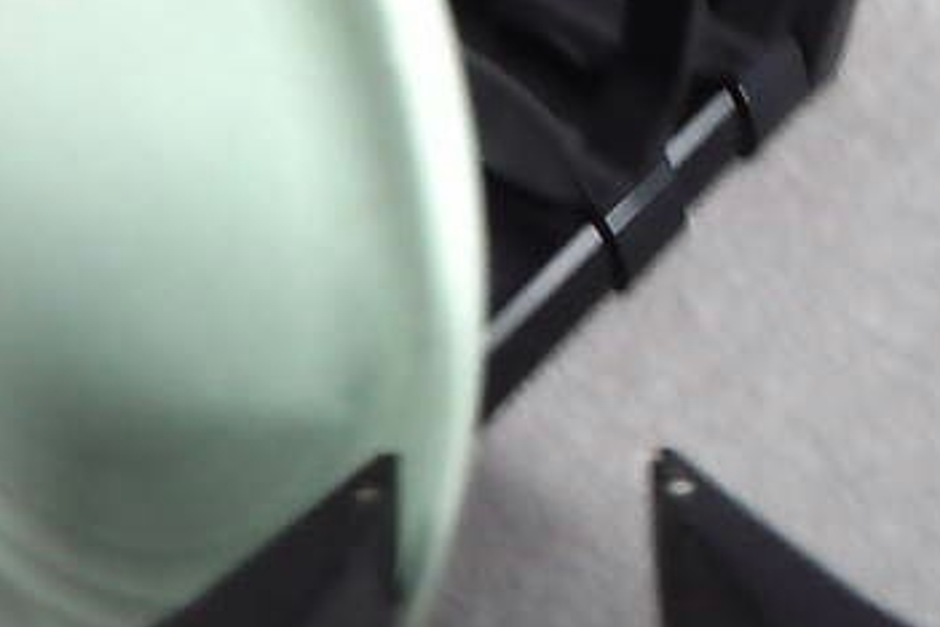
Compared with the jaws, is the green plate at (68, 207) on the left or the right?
Left.
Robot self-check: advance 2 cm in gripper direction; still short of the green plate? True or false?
True.
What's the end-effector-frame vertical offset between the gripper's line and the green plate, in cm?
Up by 2.0 cm.
